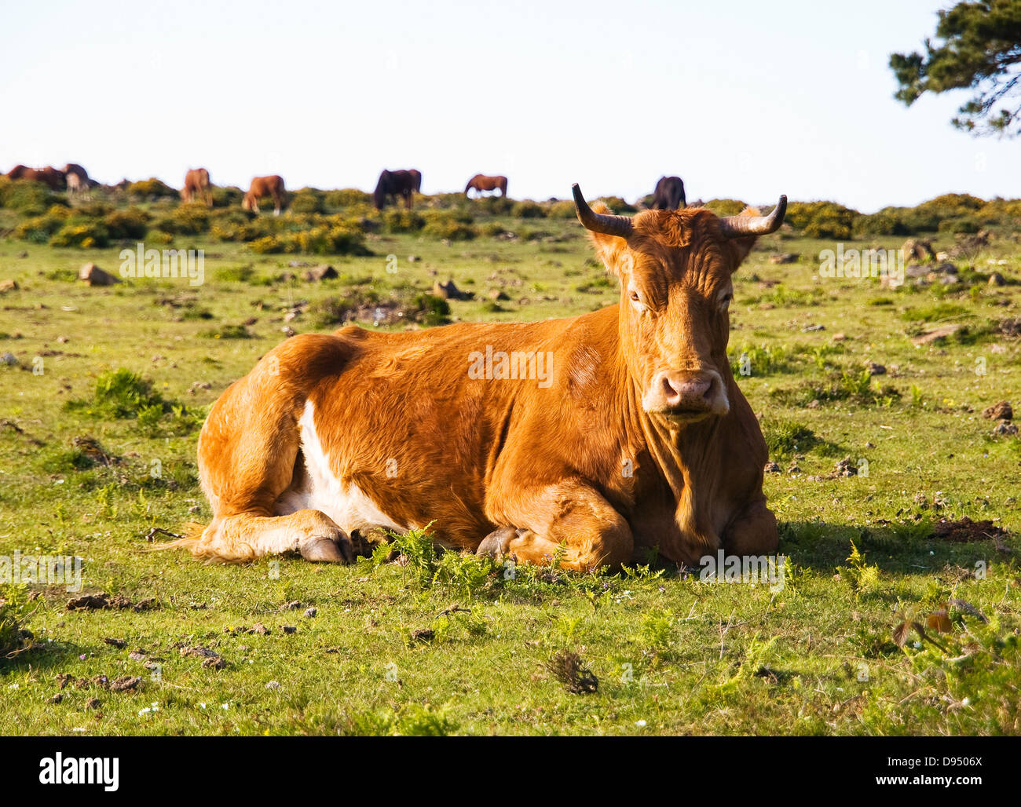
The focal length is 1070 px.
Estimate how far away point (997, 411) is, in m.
12.656
